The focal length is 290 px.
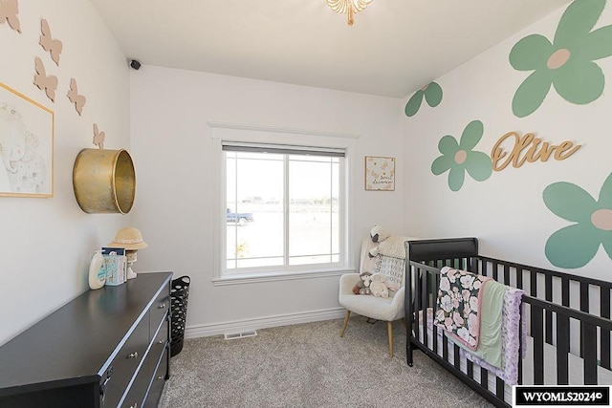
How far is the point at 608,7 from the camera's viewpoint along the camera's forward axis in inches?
63.8

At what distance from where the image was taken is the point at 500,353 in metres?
1.47

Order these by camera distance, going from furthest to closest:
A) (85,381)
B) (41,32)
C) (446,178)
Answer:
1. (446,178)
2. (41,32)
3. (85,381)

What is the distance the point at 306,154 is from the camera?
303 cm

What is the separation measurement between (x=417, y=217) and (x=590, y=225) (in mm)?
1491

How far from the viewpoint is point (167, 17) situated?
189 cm

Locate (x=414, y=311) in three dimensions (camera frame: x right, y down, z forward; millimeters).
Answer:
(835, 831, 2197)

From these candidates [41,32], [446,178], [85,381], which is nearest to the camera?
[85,381]

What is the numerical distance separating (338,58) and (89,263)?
2.33 metres

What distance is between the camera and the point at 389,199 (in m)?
3.29

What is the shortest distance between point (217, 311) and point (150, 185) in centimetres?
131

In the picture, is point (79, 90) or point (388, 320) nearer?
point (79, 90)

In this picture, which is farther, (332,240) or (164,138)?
(332,240)

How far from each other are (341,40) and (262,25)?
60 cm

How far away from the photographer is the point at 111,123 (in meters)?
2.08

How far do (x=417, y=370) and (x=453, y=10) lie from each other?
98.2 inches

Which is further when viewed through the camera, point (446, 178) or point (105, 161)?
point (446, 178)

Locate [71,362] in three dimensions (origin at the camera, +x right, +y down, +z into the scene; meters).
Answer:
(-0.73, 0.49, 0.88)

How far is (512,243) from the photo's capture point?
7.08 feet

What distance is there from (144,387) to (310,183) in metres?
2.21

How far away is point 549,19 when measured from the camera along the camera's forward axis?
189 centimetres

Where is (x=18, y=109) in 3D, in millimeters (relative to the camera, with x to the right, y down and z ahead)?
(-1111, -366, 1104)

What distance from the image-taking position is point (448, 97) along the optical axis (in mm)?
2715
